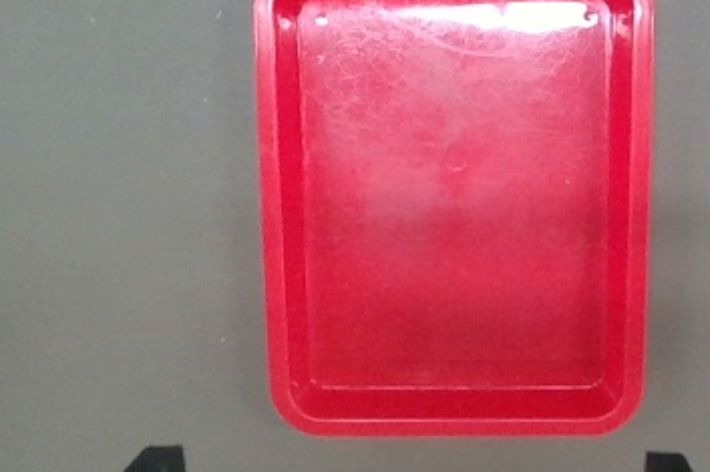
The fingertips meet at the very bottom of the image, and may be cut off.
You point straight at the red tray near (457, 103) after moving 0.00 m right and 0.07 m up.
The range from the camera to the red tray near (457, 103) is 0.55 m.
